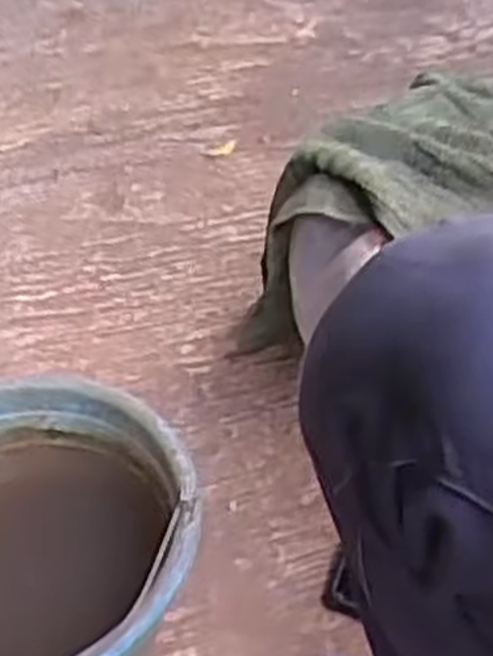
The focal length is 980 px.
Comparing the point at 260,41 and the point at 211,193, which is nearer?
the point at 211,193

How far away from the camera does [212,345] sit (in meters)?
0.94

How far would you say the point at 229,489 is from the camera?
83.7cm

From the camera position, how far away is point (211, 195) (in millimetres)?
1079

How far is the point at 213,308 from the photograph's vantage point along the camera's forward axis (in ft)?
3.19

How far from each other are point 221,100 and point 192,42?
11.3cm

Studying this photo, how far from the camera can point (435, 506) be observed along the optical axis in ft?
1.03

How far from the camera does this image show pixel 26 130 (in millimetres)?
1141

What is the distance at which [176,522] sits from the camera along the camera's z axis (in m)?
0.63

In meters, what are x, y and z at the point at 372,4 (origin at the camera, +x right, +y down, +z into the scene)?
(0.156, -0.389, 1.251)

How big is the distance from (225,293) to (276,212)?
0.780ft

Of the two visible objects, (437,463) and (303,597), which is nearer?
(437,463)

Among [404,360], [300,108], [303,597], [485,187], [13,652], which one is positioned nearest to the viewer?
[404,360]

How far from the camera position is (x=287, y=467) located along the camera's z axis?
0.84 metres

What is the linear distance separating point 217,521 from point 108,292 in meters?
0.29

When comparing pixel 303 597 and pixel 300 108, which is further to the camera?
pixel 300 108

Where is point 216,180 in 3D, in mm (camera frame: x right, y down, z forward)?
(-31, -155, 1098)

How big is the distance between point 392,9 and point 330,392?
100.1 centimetres

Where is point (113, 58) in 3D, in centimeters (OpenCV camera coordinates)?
(-15.0, -30.6, 120.3)

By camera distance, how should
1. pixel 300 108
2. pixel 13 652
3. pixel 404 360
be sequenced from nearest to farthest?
pixel 404 360
pixel 13 652
pixel 300 108

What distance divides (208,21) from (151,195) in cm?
29.7

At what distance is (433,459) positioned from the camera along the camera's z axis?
0.30 meters

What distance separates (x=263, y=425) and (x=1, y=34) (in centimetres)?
61.6
